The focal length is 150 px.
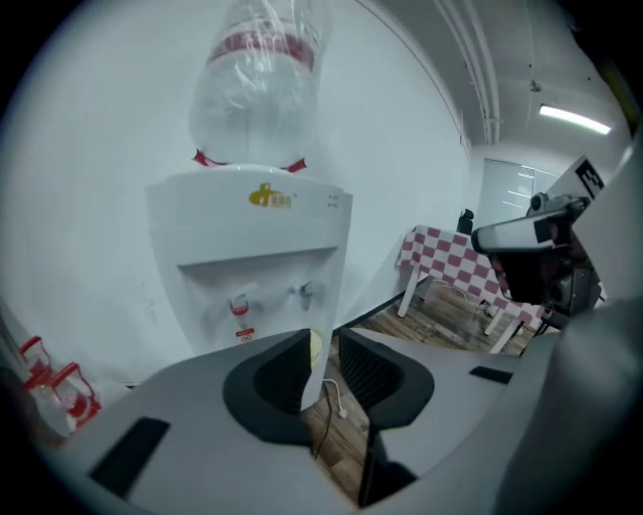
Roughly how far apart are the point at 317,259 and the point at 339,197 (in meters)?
0.112

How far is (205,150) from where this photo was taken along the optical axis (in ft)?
0.565

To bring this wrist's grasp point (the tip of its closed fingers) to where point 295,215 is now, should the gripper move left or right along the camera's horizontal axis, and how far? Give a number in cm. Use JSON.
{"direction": "left", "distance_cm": 4.1}

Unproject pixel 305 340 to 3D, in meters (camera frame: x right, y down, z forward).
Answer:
(-0.011, 0.055, 0.094)

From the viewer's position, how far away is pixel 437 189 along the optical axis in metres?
1.024

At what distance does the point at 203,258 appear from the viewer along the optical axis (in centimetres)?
13.5

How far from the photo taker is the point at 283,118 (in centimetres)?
18.3

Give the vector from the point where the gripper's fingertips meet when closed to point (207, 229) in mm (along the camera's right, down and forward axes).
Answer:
(-122, -81, 20)

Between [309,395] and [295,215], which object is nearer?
[295,215]

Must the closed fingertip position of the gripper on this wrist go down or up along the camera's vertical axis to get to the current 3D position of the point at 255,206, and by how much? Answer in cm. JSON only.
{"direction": "up", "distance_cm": 10.9}

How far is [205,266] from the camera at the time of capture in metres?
0.154

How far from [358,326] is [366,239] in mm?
606

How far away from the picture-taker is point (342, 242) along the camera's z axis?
25.7 centimetres

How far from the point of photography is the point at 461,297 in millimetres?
1349

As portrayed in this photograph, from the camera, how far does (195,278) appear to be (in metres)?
0.146

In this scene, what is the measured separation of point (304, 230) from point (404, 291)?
1371 millimetres

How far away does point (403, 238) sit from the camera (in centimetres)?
92.6

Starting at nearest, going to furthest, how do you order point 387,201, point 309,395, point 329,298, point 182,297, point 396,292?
point 182,297, point 329,298, point 309,395, point 387,201, point 396,292

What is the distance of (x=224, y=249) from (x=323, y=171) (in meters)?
0.437

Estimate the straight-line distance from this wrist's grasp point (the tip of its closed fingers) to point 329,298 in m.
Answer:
0.202

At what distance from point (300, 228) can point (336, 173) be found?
0.404 metres

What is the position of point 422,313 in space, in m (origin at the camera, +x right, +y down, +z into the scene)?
(0.854, 0.475, 1.117)

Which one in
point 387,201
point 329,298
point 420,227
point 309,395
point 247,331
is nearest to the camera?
point 247,331

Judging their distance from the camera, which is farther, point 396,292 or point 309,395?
point 396,292

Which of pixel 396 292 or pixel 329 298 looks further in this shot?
pixel 396 292

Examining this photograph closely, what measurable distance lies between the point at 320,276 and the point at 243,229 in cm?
17.3

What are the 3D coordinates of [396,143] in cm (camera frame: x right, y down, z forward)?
(36.7, -56.6, 60.3)
